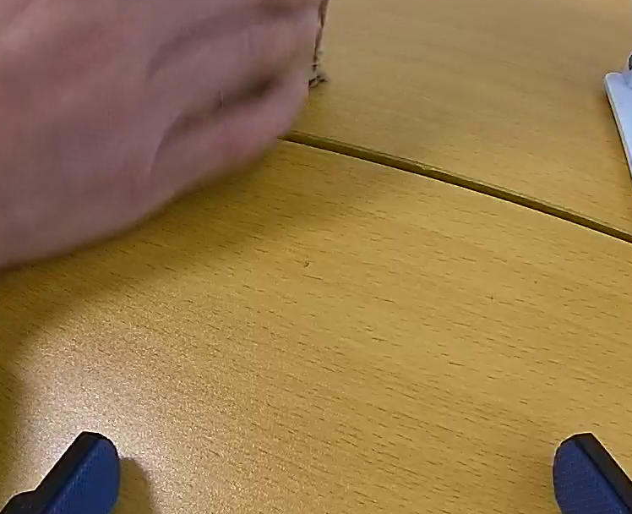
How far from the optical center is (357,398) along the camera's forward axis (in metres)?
0.116

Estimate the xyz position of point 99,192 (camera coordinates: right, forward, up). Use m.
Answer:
(-0.057, 0.127, 0.017)

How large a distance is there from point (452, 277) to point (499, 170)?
49mm

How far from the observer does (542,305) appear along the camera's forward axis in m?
0.129

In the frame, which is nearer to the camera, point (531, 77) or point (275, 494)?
point (275, 494)

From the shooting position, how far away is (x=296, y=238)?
0.486 ft

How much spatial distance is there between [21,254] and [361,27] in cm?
18.0

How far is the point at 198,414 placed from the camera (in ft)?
0.377

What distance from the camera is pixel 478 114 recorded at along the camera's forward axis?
7.18 inches

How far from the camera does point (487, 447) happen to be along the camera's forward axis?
4.17 inches

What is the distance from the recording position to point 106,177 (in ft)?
0.410

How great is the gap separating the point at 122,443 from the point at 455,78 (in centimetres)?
17.9

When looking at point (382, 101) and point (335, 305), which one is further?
point (382, 101)

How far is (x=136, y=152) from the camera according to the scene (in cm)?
12.5

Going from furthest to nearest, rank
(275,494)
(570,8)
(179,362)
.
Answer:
(570,8), (179,362), (275,494)

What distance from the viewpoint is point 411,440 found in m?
0.108

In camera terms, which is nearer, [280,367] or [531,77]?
[280,367]

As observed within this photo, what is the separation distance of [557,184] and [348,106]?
8.0 cm

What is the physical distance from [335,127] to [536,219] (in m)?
0.075

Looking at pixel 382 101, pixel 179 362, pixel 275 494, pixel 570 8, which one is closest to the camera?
pixel 275 494

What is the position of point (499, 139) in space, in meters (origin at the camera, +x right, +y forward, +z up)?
(0.065, 0.173, 0.042)

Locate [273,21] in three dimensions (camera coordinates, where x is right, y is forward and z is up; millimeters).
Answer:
(-12, 133, 65)

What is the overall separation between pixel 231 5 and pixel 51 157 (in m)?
0.058
